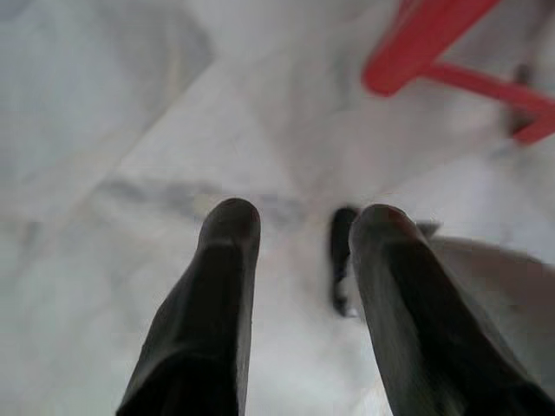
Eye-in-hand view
For this photo, is the stool at pixel (424, 39) or the spot at (313, 166) closer to the camera? Reply in plain English. The stool at pixel (424, 39) sits closer.
What distance is the spot at (447, 19) from the camera at? Reply in plain English. About 39 cm.
Find the distance between the spot at (447, 19) and the stool at pixel (424, 39). Reply in plain English. Somewhere around 5 cm.
